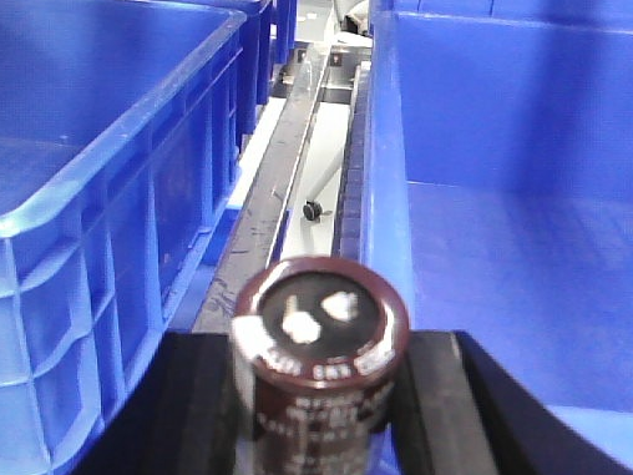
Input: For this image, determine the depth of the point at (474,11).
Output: 54 cm
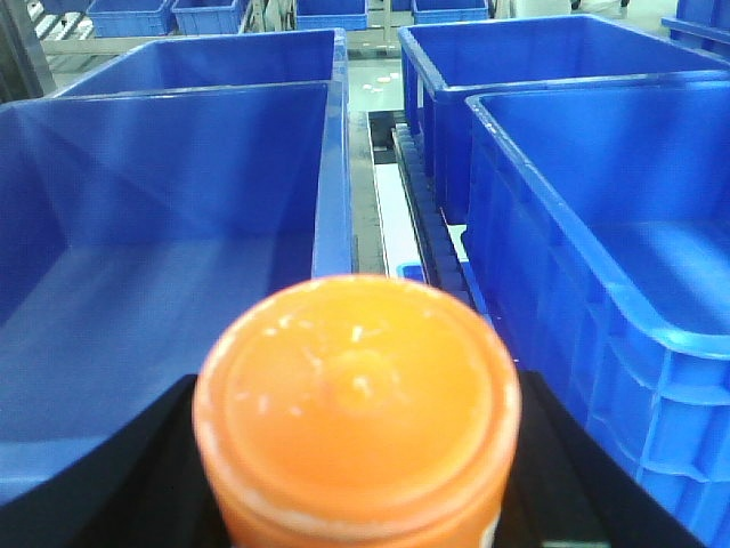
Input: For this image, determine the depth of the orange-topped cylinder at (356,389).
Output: 8 cm
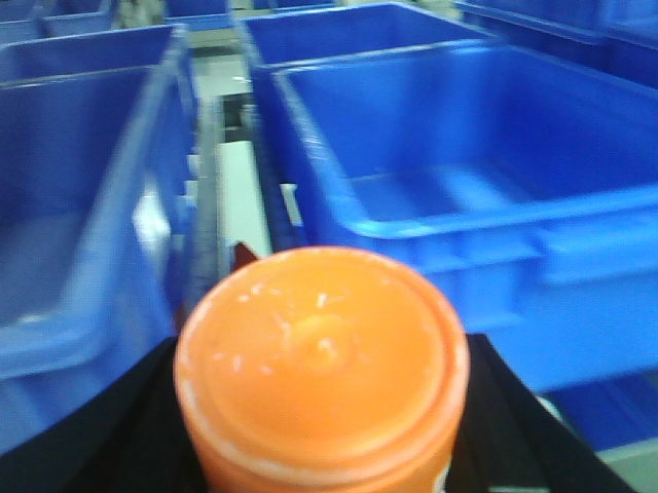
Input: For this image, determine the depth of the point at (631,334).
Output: 34 cm
